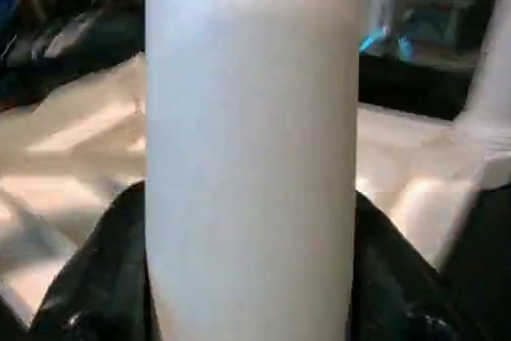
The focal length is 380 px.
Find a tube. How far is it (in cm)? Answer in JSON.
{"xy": [254, 19], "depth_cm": 6.3}
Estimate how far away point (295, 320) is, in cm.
6.8
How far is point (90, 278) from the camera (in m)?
0.07
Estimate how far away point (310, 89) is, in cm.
6.5
